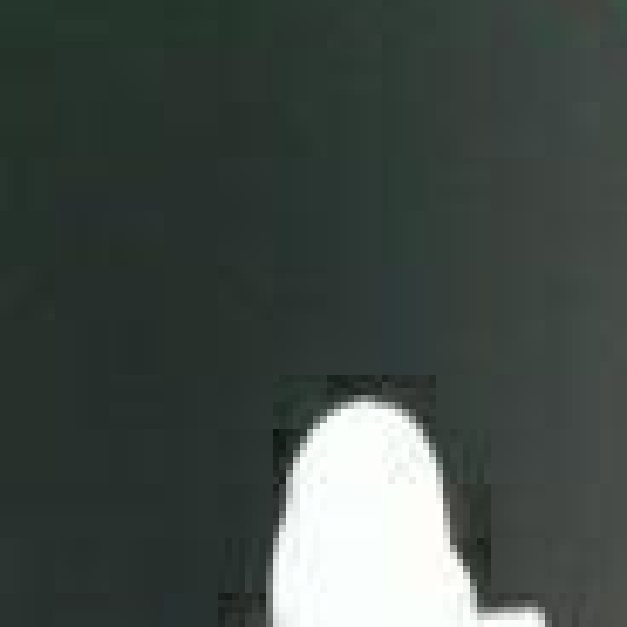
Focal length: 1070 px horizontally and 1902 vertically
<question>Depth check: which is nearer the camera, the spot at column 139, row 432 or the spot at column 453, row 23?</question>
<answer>the spot at column 139, row 432</answer>
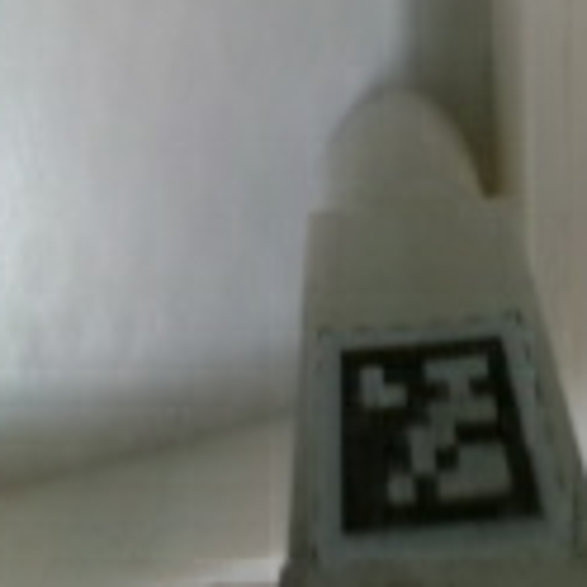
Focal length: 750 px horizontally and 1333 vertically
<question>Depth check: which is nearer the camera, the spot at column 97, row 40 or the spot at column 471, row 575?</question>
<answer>the spot at column 471, row 575</answer>
